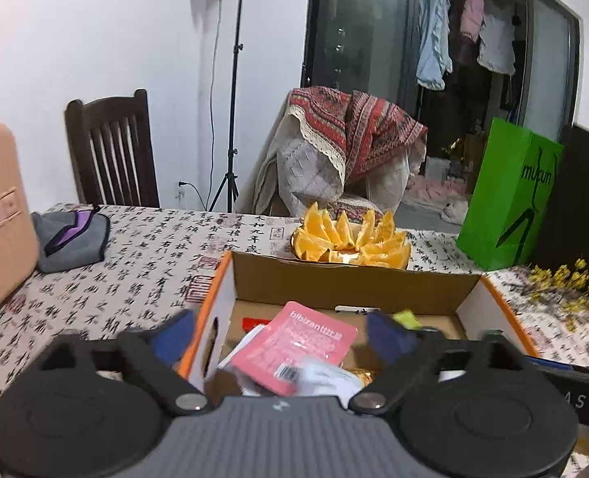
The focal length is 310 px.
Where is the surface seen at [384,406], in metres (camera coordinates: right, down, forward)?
(0.020, 0.037, 0.059)

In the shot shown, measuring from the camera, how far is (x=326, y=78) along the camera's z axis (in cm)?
168.6

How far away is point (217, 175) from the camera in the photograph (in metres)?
1.686

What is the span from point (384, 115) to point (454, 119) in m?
2.498

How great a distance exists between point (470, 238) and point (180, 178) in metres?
1.376

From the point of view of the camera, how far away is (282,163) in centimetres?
104.1

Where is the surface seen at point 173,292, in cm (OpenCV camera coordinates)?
(-15.4, 6.9, 36.5)

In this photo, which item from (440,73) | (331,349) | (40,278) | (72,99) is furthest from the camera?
(440,73)

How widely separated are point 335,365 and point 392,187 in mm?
1044

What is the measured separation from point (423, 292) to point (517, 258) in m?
0.337

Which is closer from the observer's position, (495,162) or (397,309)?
(397,309)

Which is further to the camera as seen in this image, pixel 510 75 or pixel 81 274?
pixel 510 75

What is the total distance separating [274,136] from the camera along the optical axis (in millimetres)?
1125

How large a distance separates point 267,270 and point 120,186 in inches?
28.39

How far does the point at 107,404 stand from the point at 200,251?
42.0 centimetres

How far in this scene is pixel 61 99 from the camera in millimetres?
505

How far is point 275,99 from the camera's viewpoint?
1.589 meters

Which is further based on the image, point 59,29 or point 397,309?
point 59,29

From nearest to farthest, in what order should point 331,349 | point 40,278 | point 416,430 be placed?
point 416,430
point 331,349
point 40,278

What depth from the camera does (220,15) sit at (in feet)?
4.060

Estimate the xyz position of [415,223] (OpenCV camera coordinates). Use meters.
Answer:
(1.039, -0.128, 2.468)

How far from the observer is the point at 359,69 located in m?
1.672

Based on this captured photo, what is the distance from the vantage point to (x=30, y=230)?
1.022 feet
